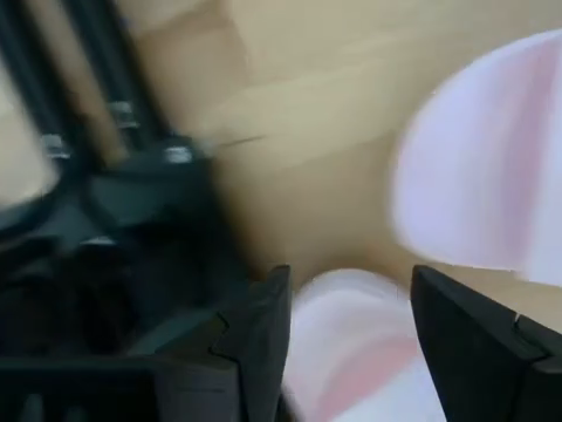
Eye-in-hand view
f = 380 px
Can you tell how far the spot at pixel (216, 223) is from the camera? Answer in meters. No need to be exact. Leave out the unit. 0.20
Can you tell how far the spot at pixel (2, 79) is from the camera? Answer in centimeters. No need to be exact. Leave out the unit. 24
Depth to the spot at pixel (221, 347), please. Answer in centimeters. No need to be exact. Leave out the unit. 6
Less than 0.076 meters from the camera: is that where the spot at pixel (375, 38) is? No.
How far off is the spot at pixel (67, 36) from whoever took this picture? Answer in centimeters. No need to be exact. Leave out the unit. 22
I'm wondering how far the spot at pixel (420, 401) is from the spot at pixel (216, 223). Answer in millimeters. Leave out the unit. 159
